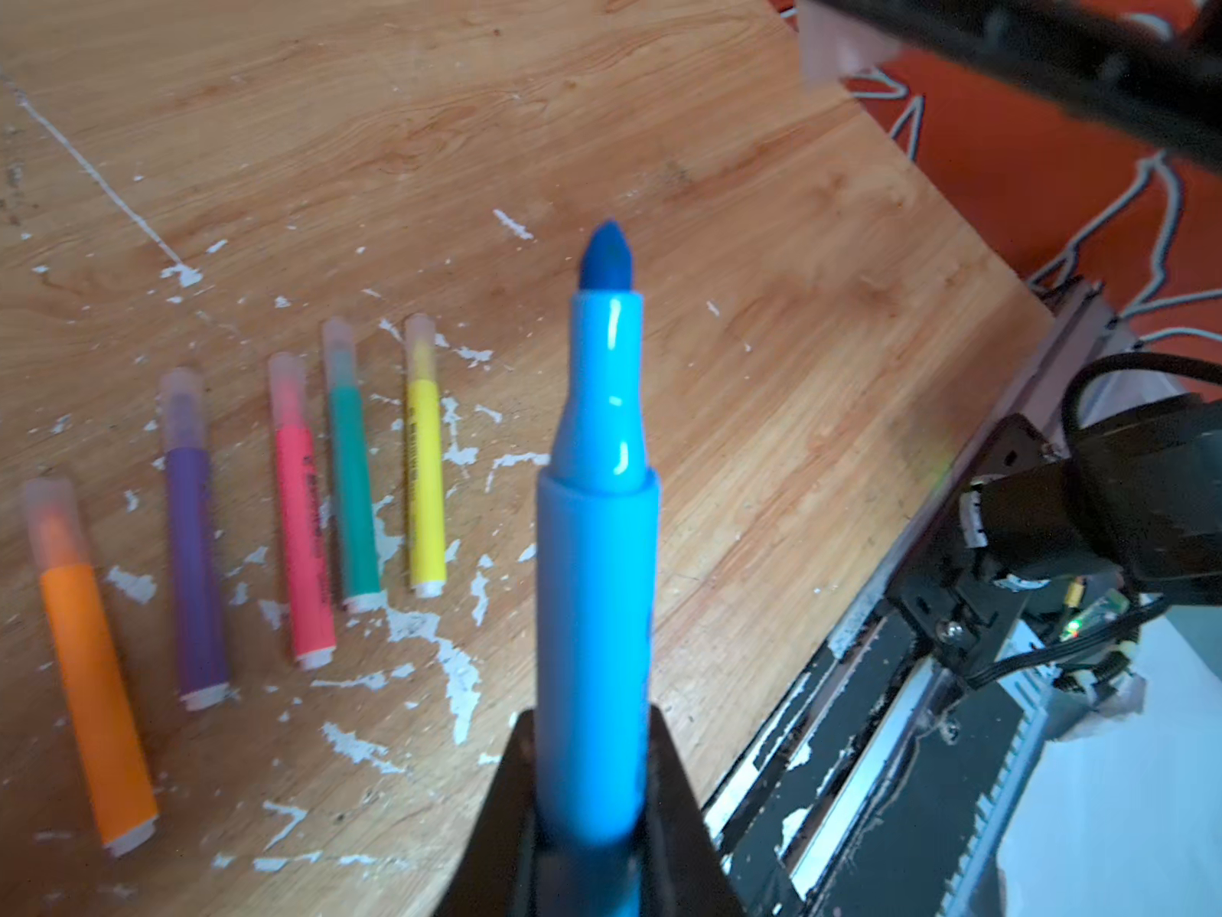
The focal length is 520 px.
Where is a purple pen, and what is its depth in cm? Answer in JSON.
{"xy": [180, 390], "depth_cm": 22.9}
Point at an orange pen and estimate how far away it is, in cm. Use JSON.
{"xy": [119, 786], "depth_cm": 18.2}
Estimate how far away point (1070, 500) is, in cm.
28.1
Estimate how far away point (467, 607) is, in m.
0.24
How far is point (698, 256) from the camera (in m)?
0.36
